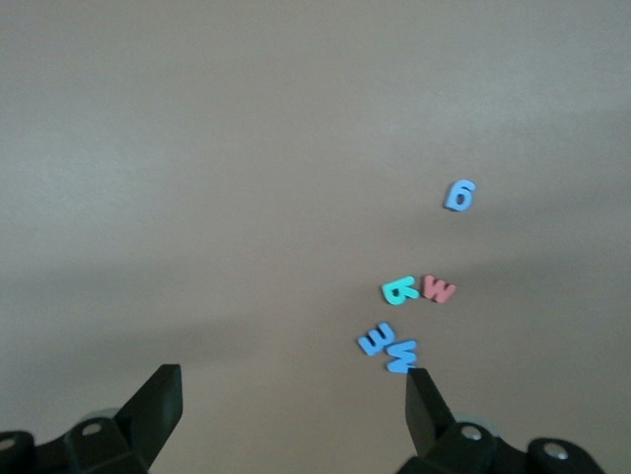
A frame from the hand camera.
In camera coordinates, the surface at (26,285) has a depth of 39.1 cm.
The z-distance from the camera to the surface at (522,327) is 43.5 cm.
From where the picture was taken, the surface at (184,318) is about 40.7 cm away.
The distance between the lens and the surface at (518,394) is 44.6 cm.
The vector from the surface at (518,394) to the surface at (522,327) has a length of 8.3 cm.
